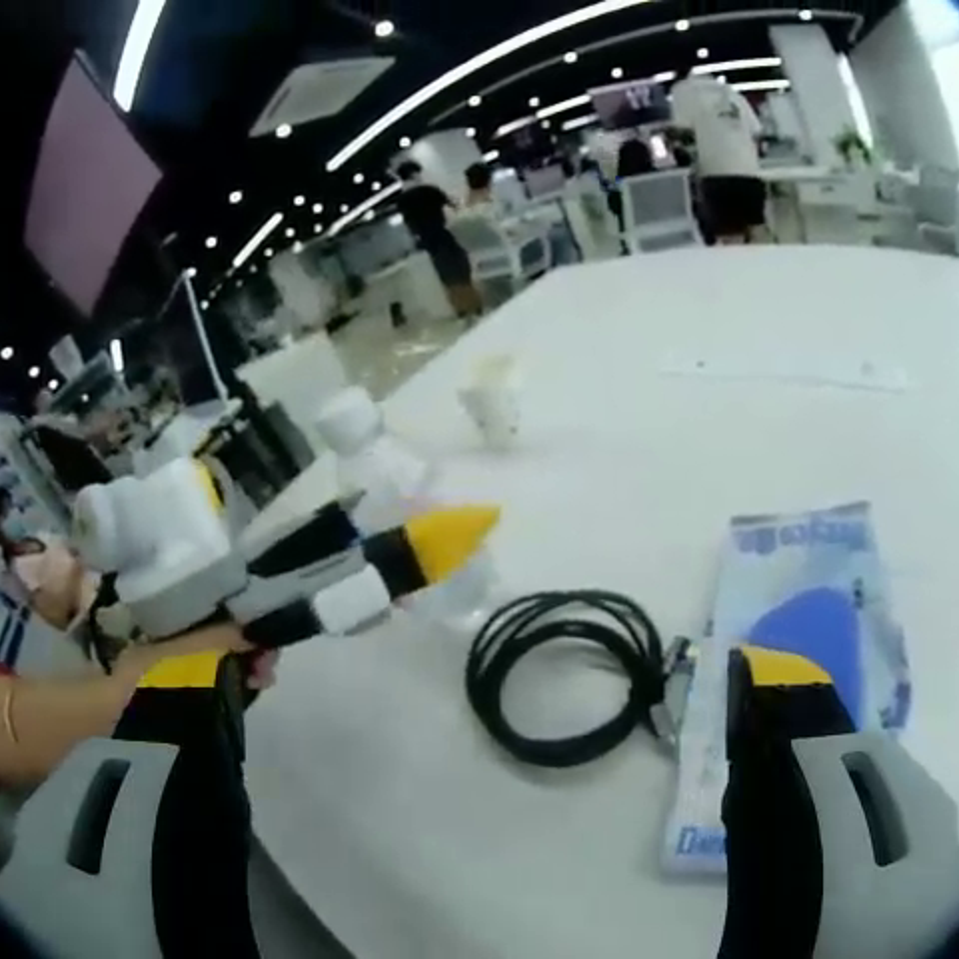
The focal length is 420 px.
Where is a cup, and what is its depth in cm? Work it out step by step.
Pixel: (492, 394)
Edge pixels: (489, 358), (489, 446)
Apparent span = 446 - 358 = 88 px
Actual span ≈ 9.1 cm
Depth = focal length × actual span / apparent span = 420 × 9.1 / 88 = 43.4 cm
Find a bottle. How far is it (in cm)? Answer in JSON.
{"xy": [380, 470], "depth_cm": 21.9}
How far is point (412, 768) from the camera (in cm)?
20.6
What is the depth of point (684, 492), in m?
0.294
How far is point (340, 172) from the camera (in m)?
4.113
